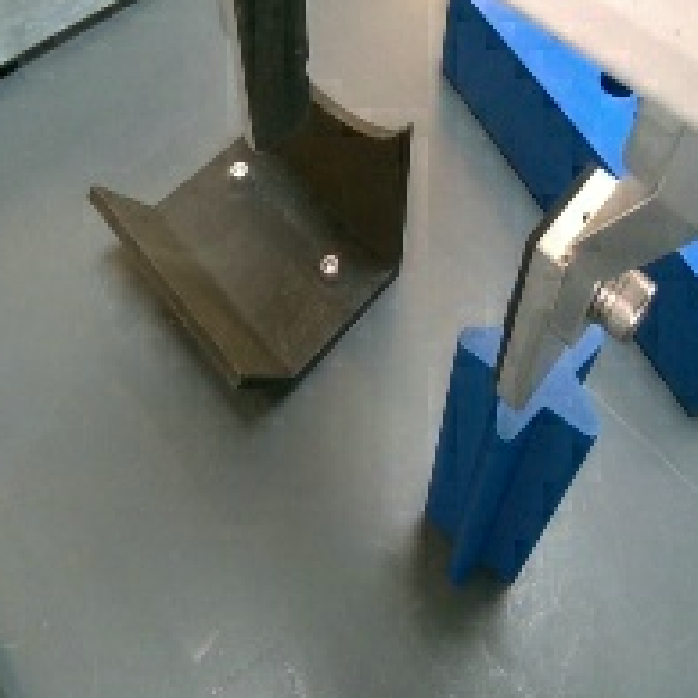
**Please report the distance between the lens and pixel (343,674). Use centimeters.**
21.8

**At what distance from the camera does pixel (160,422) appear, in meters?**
0.265

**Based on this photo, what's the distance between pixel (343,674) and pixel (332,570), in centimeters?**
3.1

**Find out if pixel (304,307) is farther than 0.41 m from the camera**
no

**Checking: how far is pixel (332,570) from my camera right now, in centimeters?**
23.5

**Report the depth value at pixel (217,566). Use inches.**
9.3

